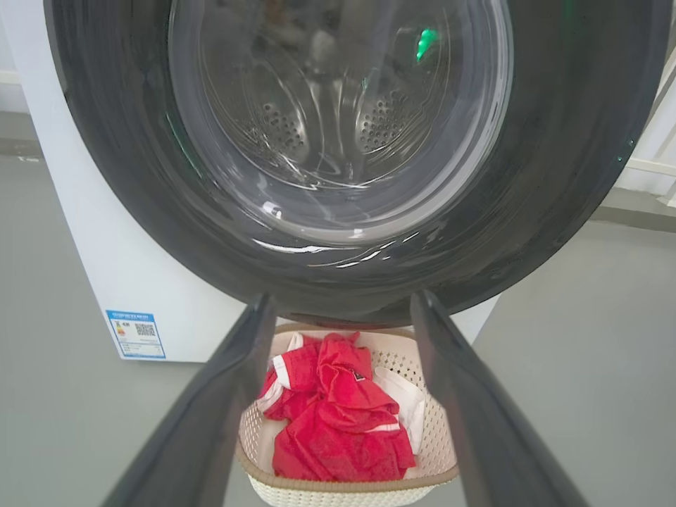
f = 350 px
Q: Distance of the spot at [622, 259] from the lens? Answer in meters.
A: 1.185 meters
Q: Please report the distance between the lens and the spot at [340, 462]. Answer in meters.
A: 0.430 meters
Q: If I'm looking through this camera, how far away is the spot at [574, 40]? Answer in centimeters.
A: 30.5 centimeters
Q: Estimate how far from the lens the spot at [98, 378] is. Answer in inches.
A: 19.5 inches
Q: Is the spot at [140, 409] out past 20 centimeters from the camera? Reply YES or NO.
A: YES
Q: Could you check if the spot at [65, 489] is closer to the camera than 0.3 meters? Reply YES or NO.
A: NO
